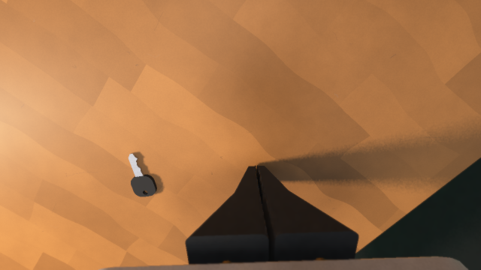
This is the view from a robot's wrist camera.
1. sideways move needed to align with pixel column 194, row 85? I need it in cm. Positive means right.
-4.3
2. Please find the distance between pixel column 235, row 36 and the gripper's fingertips. I need it in cm.
9.6
3. State whether the key appears left or right of the gripper.
left
4. In order to align with pixel column 213, row 75, should the arm translate left or right?
left
5. How far is the key from the tool's pointing line, up or down, in the wrist camera image? I need it in cm. Count up as positive.
-0.7
